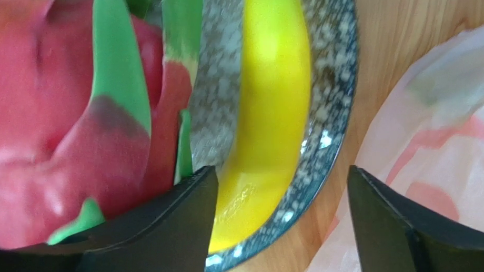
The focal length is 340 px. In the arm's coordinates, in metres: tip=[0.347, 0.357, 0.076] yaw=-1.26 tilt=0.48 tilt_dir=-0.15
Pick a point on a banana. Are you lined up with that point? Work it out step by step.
Banana: at (271, 96)
Where the gripper would land: (281, 171)
Error right in the picture: about -0.003 m
Error up in the picture: about 0.033 m
Picture right, in the arm's axes = (cos(yaw), sin(yaw)) = (cos(-1.26), sin(-1.26)) = (0.306, -0.952)
Picture up, in the arm's axes = (-sin(yaw), cos(yaw)) = (0.952, 0.306)
Move = error right * picture right + error up * picture up = -0.003 * (0.306, -0.952) + 0.033 * (0.952, 0.306) = (0.030, 0.013) m
New position = tip + move = (0.347, 0.357) + (0.030, 0.013) = (0.377, 0.370) m
Length of the move = sqrt(0.030^2 + 0.013^2) = 0.033 m
Lined up (within 0.02 m)? 0.033 >= 0.02, so no
